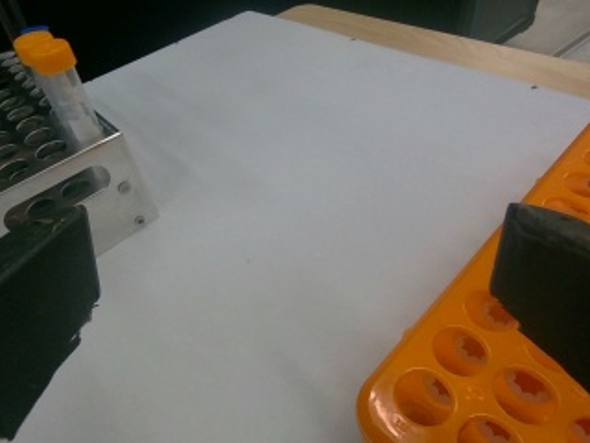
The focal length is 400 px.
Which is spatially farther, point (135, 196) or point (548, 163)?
point (548, 163)

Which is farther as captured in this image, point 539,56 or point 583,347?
point 539,56

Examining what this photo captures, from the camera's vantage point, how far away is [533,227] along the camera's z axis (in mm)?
75

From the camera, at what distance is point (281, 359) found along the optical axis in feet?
0.668

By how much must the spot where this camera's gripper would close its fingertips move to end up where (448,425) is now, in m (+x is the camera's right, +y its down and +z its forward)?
(0.049, 0.059, 0.019)

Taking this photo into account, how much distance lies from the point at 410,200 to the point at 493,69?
237 mm

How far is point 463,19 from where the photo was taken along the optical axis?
1.408m

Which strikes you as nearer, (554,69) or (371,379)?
(371,379)

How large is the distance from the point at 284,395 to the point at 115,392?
88 mm

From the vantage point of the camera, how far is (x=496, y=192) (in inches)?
10.63

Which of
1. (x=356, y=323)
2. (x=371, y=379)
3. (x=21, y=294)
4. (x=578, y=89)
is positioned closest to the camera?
(x=21, y=294)

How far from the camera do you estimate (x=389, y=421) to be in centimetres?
13.4

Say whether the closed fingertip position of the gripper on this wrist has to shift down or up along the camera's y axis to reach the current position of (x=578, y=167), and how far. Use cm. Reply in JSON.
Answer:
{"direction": "up", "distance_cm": 3.3}

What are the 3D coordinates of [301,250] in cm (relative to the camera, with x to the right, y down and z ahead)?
(0.3, 1.8, 25.3)

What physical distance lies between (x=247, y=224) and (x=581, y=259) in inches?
8.66

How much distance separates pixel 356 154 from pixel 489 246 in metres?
0.153

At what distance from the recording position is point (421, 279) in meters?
0.229

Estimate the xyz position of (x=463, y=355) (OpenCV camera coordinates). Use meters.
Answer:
(0.061, 0.049, 0.150)

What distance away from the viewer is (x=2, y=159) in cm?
22.8

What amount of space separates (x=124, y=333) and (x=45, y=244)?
0.177 meters

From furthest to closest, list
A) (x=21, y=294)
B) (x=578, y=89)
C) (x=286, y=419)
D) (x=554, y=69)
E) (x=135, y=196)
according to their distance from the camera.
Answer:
(x=554, y=69), (x=578, y=89), (x=135, y=196), (x=286, y=419), (x=21, y=294)

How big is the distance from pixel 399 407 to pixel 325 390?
0.197 ft

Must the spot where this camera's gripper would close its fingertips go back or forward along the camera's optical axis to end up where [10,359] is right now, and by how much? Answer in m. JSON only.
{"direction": "back", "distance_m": 0.056}

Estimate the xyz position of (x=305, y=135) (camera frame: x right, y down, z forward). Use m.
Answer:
(0.008, -0.072, 0.339)

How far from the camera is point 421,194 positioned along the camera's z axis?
0.276 m

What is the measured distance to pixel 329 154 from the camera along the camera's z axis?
31.8 centimetres

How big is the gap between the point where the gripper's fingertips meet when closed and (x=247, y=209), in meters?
0.175
